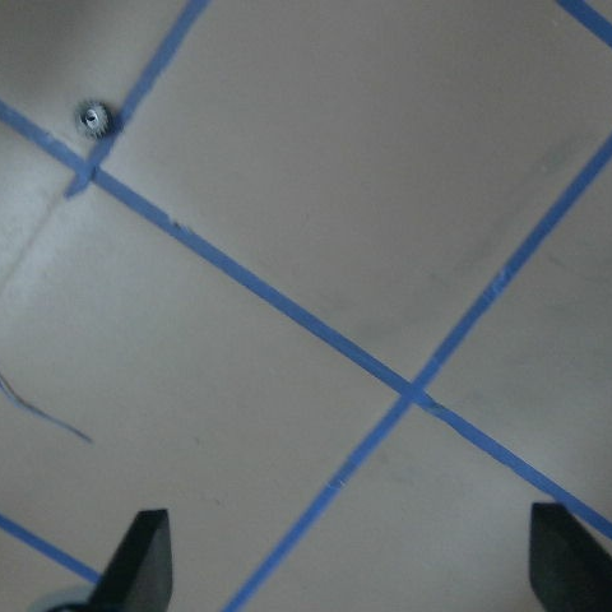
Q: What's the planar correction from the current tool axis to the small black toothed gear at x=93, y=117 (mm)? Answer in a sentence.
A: The sideways and vertical offset from the gripper's axis to the small black toothed gear at x=93, y=117 is 136 millimeters left and 151 millimeters up.
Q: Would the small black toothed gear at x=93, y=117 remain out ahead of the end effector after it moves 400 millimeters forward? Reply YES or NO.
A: NO
